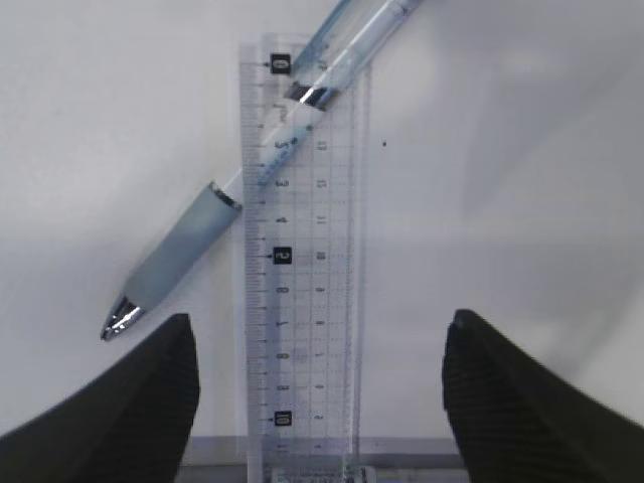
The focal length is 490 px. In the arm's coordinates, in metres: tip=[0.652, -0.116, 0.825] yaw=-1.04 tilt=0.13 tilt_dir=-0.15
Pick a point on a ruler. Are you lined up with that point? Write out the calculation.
Ruler: pixel (302, 262)
Where the gripper would land: (311, 286)
Error right in the picture: about -0.002 m
Error up in the picture: about 0.008 m
Picture right, in the arm's axes = (cos(yaw), sin(yaw)) = (cos(-1.04), sin(-1.04)) = (0.506, -0.862)
Picture up, in the arm's axes = (-sin(yaw), cos(yaw)) = (0.862, 0.506)
Move = error right * picture right + error up * picture up = -0.002 * (0.506, -0.862) + 0.008 * (0.862, 0.506) = (0.006, 0.006) m
Target = tip + move = (0.652, -0.116) + (0.006, 0.006) = (0.658, -0.110) m
Distance to move = sqrt(0.006^2 + 0.006^2) = 0.008 m
Lined up (within 0.02 m)? 0.008 < 0.02, so yes
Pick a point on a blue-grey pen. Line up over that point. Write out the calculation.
Blue-grey pen: pixel (187, 246)
Where the gripper would land: (311, 286)
Error right in the picture: about -0.034 m
Error up in the picture: about 0.013 m
Picture right, in the arm's axes = (cos(yaw), sin(yaw)) = (cos(-1.04), sin(-1.04)) = (0.506, -0.862)
Picture up, in the arm's axes = (-sin(yaw), cos(yaw)) = (0.862, 0.506)
Move = error right * picture right + error up * picture up = -0.034 * (0.506, -0.862) + 0.013 * (0.862, 0.506) = (-0.006, 0.036) m
Target = tip + move = (0.652, -0.116) + (-0.006, 0.036) = (0.646, -0.080) m
Distance to move = sqrt((-0.006)^2 + 0.036^2) = 0.036 m
Lined up already (within 0.02 m)? 0.036 >= 0.02, so no
